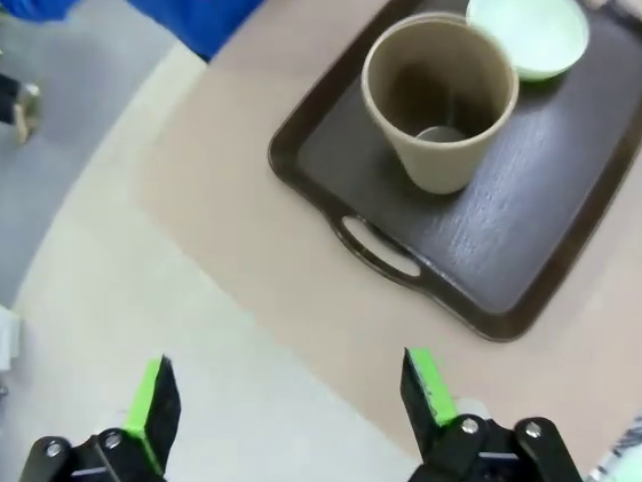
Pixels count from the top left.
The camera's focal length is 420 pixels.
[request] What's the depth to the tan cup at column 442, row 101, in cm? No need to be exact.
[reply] 32
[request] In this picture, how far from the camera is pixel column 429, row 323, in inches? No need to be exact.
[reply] 14
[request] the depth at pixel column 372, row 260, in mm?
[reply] 340
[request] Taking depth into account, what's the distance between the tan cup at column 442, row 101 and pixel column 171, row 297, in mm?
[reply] 1288
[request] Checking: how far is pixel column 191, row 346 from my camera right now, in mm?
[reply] 1346
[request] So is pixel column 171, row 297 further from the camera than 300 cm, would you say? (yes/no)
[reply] no
